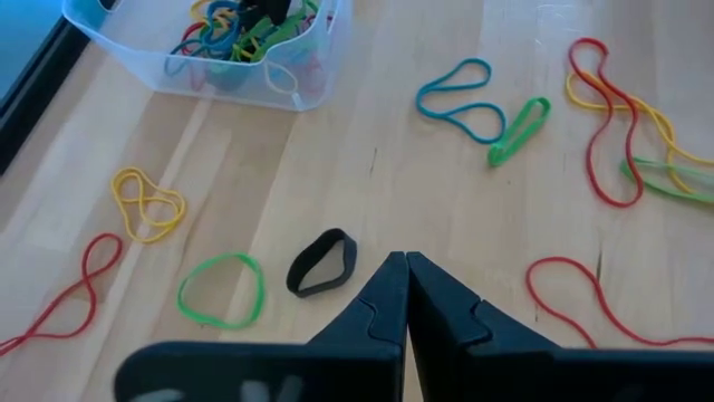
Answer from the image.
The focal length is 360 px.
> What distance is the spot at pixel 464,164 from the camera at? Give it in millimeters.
~273 millimeters
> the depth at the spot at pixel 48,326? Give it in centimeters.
~25.5 centimeters
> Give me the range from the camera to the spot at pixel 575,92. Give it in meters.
~0.289 meters
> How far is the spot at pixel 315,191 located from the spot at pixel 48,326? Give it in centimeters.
~21.3 centimeters
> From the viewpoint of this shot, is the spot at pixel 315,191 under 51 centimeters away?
yes
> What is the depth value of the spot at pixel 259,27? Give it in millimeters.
~309 millimeters
